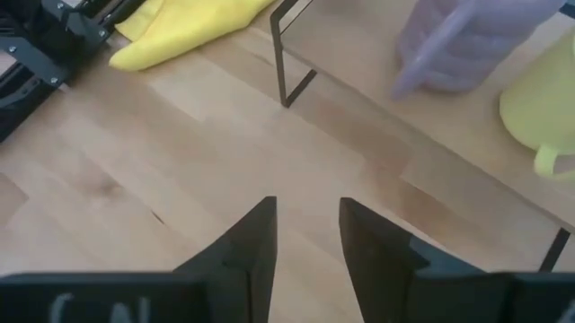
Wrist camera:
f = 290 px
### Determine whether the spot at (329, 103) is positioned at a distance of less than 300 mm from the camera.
No.

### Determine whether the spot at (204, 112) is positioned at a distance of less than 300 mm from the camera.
No.

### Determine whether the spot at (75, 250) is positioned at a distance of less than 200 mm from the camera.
No.

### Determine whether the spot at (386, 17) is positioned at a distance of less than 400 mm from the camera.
Yes.

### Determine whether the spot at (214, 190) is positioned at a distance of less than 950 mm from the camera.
Yes.

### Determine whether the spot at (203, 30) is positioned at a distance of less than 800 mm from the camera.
Yes.

